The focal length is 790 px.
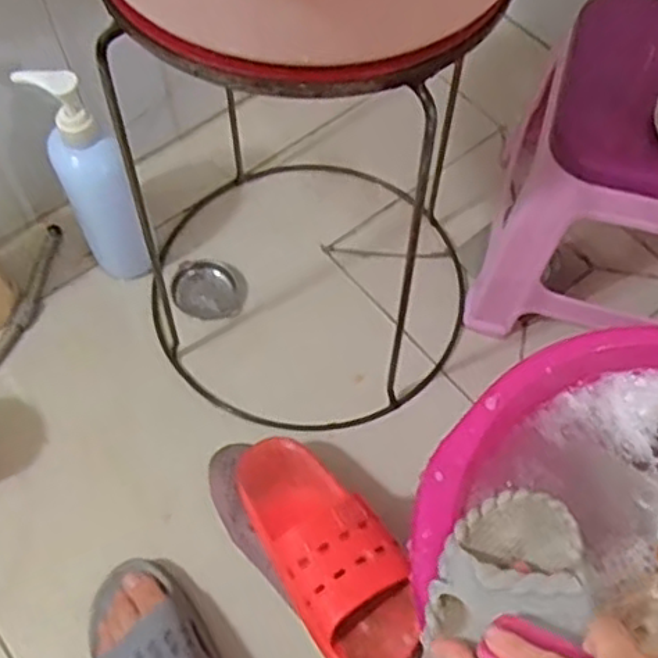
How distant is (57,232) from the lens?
0.935 meters

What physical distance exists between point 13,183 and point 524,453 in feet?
2.055

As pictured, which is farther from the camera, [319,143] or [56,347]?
[319,143]

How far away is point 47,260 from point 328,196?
339mm

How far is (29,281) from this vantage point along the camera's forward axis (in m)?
0.903

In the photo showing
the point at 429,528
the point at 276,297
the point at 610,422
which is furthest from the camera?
the point at 276,297

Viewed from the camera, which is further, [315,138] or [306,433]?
[315,138]

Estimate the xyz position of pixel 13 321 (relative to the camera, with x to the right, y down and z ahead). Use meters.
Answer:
(-0.347, -0.008, 0.869)

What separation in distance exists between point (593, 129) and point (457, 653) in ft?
1.435

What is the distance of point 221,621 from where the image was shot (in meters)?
0.732

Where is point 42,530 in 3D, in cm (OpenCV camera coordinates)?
(-28.2, 19.8, 77.7)

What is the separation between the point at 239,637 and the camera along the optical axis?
0.727 m

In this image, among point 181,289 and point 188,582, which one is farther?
point 181,289

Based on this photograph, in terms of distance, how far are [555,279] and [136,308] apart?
490 mm

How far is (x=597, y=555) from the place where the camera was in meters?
0.633

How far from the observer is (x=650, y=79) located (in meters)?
0.690

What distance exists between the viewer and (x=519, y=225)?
749 mm

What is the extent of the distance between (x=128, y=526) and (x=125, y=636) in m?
0.129

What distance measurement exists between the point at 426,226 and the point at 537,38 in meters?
0.296

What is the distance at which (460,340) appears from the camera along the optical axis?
868 mm

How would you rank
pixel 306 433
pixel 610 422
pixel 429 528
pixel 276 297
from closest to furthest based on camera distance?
pixel 429 528 → pixel 610 422 → pixel 306 433 → pixel 276 297

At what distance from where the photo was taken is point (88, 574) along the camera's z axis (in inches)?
29.74

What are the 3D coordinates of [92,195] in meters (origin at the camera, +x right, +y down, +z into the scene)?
(-0.239, -0.136, 0.801)
